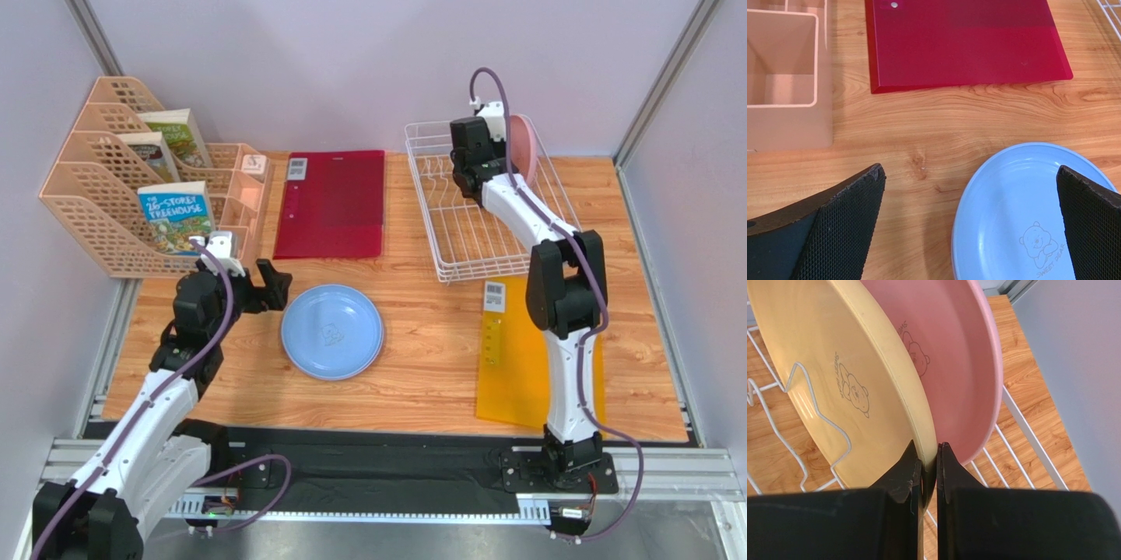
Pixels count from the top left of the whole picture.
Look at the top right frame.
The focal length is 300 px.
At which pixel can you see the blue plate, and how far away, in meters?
(1017, 208), 0.283 meters

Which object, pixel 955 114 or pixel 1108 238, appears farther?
pixel 955 114

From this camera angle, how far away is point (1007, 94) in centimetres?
36.0

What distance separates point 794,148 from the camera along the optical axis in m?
0.292

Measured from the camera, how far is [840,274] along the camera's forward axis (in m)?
0.106

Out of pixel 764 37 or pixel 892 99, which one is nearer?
pixel 764 37

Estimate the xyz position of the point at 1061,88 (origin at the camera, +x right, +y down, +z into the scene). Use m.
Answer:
(0.172, -0.070, 0.379)

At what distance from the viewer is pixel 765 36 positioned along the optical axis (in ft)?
0.878

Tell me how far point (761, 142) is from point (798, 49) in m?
0.090

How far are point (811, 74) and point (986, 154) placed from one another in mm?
203

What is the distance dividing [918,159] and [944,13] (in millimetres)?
189

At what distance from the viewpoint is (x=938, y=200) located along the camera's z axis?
0.299 meters

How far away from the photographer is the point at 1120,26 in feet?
1.466

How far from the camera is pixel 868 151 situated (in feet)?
1.007

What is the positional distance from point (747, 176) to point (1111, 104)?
1.409ft

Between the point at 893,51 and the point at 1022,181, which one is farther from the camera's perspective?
the point at 893,51

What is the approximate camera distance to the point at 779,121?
0.235 meters

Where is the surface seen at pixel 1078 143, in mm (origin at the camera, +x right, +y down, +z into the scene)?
(181, 4, 351)
